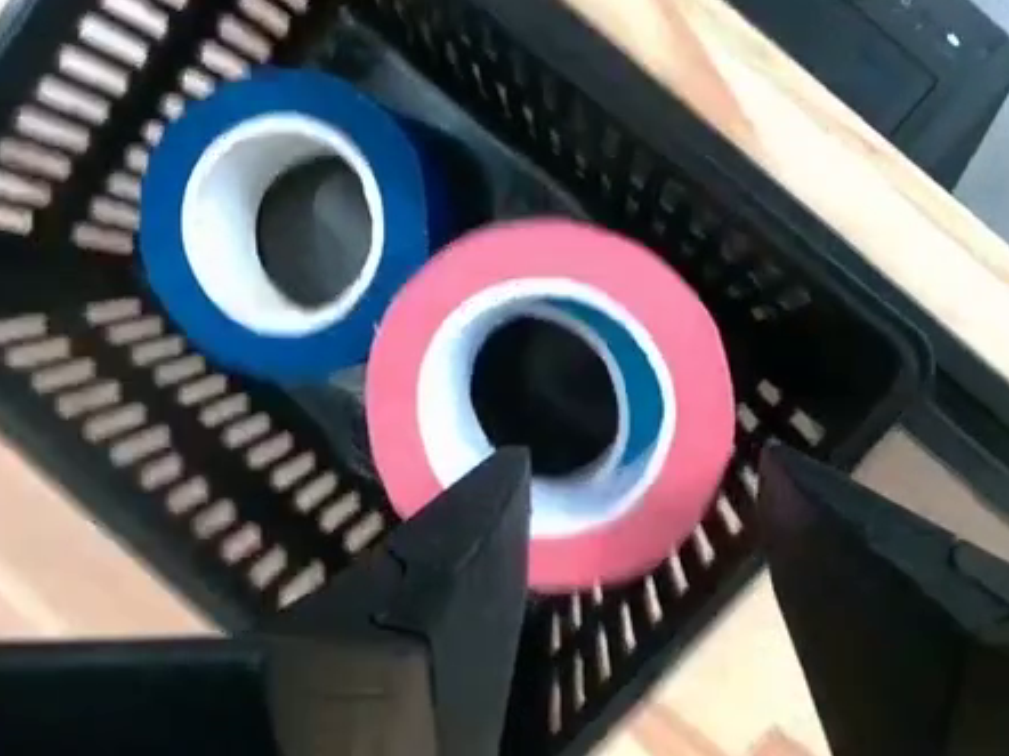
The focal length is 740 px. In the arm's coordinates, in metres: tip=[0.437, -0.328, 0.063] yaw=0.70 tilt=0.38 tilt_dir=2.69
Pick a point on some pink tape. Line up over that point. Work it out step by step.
Pink tape: at (549, 405)
Spot straight below the gripper: (657, 464)
Gap right in the image ≈ -0.027 m
Gap up in the image ≈ 0.005 m
Image right, in the arm's axes = (cos(yaw), sin(yaw)) = (cos(0.70), sin(0.70)) = (0.765, 0.644)
Image up, in the arm's axes = (-sin(yaw), cos(yaw)) = (-0.644, 0.765)
Move = gap right * image right + gap up * image up = -0.027 * (0.765, 0.644) + 0.005 * (-0.644, 0.765) = (-0.024, -0.014) m
Goal = tip + move = (0.437, -0.328) + (-0.024, -0.014) = (0.413, -0.342) m
Length of the move = sqrt((-0.024)^2 + (-0.014)^2) = 0.028 m
Lined up already (within 0.02 m)? 0.028 >= 0.02, so no
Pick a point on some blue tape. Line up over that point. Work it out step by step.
Blue tape: at (286, 213)
Spot straight below the gripper: (657, 464)
Gap right in the image ≈ -0.091 m
Gap up in the image ≈ 0.049 m
Image right, in the arm's axes = (cos(yaw), sin(yaw)) = (cos(0.70), sin(0.70)) = (0.765, 0.644)
Image up, in the arm's axes = (-sin(yaw), cos(yaw)) = (-0.644, 0.765)
Move = gap right * image right + gap up * image up = -0.091 * (0.765, 0.644) + 0.049 * (-0.644, 0.765) = (-0.101, -0.021) m
Goal = tip + move = (0.437, -0.328) + (-0.101, -0.021) = (0.336, -0.349) m
Length of the move = sqrt((-0.101)^2 + (-0.021)^2) = 0.103 m
Lined up already (within 0.02 m)? 0.103 >= 0.02, so no
